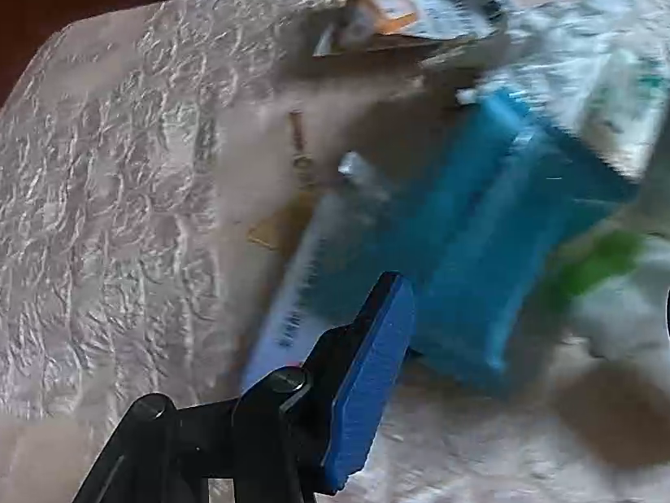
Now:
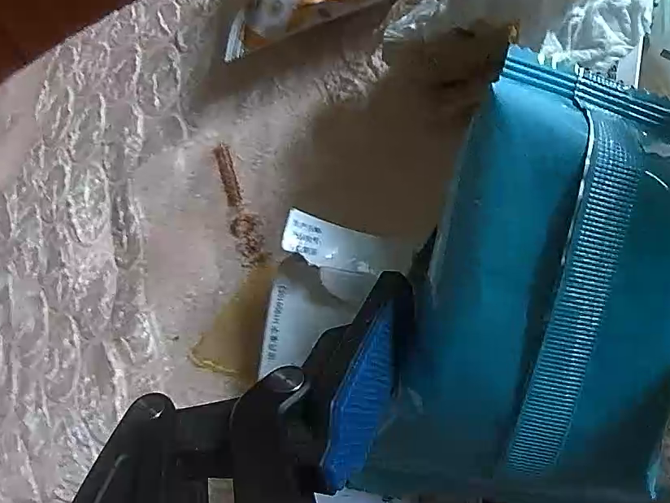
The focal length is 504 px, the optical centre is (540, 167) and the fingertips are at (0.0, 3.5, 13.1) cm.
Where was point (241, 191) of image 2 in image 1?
[305, 142]
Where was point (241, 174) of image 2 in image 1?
[308, 132]
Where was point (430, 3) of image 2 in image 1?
[456, 51]
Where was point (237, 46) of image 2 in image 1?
[325, 49]
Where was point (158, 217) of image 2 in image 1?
[237, 145]
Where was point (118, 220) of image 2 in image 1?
[203, 140]
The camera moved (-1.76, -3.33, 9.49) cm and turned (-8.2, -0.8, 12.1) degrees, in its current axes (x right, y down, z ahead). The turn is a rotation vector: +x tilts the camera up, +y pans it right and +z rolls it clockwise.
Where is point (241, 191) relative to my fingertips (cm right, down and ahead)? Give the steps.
Same point in image 1: (305, 142)
Lens distortion: large, but it has little effect on this depth
With the camera's turn undone = (305, 142) rotated by (8.2, 0.8, -12.1) degrees = (303, 119)
Parallax in y = 119 - 191 = -72 px
Pixels from centre = 119 - 167 = -48 px
Depth = (focal length * move down - pixels from centre * move ahead) / parallax = (504 * (-3.33) - (-48) * 9.49) / (-72) = (-1678.32 - (-455.52)) / (-72) = -1222.8 / (-72) = 17.0 cm
Right of the camera ≈ -11.6 cm
Down from the camera ≈ 0.9 cm
From the fingertips = (right, down, depth) - fingertips = (-11.6, 0.9, 17.0) - (0.0, 3.5, 13.1) = (-11.6, -2.6, 3.9) cm
Would closing now pinch that exact spot? no
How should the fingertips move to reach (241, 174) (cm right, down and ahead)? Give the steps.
Same point in image 1: (308, 132)
Lens distortion: large, but it has little effect on this depth
With the camera's turn undone = (308, 132) rotated by (8.2, 0.8, -12.1) degrees = (304, 109)
Parallax in y = 109 - 174 = -65 px
Pixels from centre = 109 - 167 = -58 px
Depth = (focal length * move down - pixels from centre * move ahead) / parallax = (504 * (-3.33) - (-58) * 9.49) / (-65) = (-1678.32 - (-550.42)) / (-65) = -1127.9 / (-65) = 17.4 cm
Right of the camera ≈ -11.8 cm
Down from the camera ≈ 0.3 cm
From the fingertips = (right, down, depth) - fingertips = (-11.8, 0.3, 17.4) - (0.0, 3.5, 13.1) = (-11.8, -3.2, 4.3) cm
Would closing now pinch that exact spot? no
